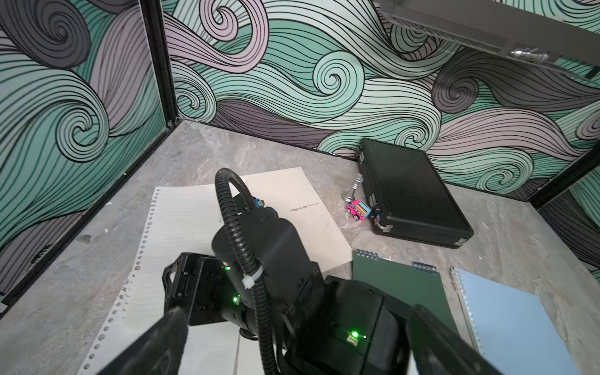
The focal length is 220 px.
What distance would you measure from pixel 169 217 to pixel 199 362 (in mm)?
237

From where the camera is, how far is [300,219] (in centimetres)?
47.3

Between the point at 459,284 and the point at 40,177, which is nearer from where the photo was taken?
the point at 40,177

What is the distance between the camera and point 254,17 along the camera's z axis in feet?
1.665

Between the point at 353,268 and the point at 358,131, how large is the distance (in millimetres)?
395

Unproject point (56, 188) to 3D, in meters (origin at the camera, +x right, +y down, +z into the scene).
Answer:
(-0.416, 0.002, 0.372)

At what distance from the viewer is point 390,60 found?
547 millimetres

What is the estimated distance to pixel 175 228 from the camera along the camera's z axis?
40.3 cm

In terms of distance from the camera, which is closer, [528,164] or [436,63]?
[436,63]

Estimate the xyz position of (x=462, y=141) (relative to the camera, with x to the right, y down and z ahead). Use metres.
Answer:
(0.484, -0.128, 0.671)

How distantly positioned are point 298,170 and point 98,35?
458 mm

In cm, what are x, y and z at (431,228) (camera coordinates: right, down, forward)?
(27.6, 8.2, 46.9)

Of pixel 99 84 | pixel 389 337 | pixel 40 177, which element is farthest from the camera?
pixel 99 84

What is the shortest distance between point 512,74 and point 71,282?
3.164ft

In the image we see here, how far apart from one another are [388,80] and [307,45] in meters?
0.223

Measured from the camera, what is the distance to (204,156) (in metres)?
0.549

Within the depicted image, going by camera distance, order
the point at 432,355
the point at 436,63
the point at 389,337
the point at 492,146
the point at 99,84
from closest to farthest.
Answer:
1. the point at 432,355
2. the point at 389,337
3. the point at 99,84
4. the point at 436,63
5. the point at 492,146

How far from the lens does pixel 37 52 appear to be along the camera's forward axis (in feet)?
1.011

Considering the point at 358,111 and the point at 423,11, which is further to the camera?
the point at 358,111

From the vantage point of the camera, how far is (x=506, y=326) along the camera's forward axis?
411mm

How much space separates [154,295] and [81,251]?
14.4 cm

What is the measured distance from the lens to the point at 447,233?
0.477 metres

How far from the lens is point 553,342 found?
1.341 ft
